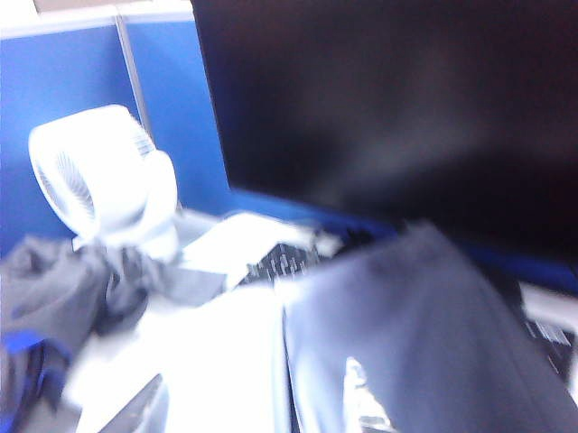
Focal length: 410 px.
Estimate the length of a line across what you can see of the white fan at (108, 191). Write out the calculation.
Actual size: about 23.9 cm
Edges: (53, 210), (174, 170)
Size in pixels = sqrt((174 - 53)^2 + (210 - 170)^2) = 127 px
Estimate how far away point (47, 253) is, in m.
0.596
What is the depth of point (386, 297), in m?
0.378
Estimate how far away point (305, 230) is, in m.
0.783
